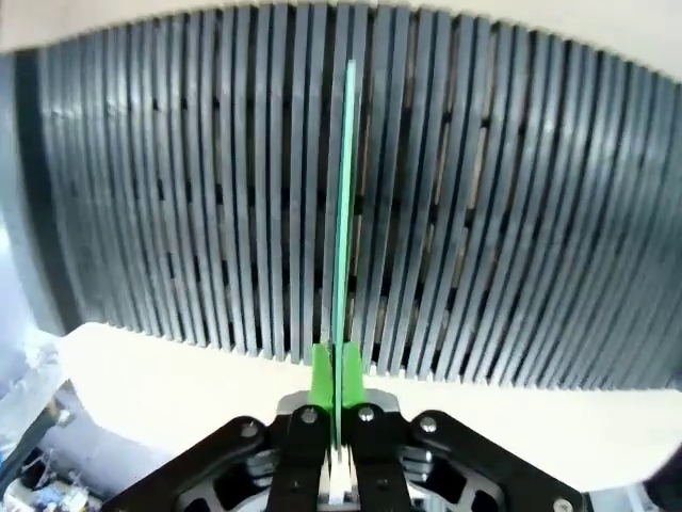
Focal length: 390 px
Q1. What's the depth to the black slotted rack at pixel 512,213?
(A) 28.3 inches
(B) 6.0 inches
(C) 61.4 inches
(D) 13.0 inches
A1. B

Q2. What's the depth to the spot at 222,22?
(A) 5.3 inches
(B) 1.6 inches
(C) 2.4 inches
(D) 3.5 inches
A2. A

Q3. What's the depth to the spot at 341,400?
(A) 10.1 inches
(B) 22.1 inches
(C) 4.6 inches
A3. C

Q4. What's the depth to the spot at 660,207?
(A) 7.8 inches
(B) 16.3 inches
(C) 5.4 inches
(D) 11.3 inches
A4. C

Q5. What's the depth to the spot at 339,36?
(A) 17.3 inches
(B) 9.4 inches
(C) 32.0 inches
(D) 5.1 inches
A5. D

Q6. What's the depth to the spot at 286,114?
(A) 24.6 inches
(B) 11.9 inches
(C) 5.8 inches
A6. C

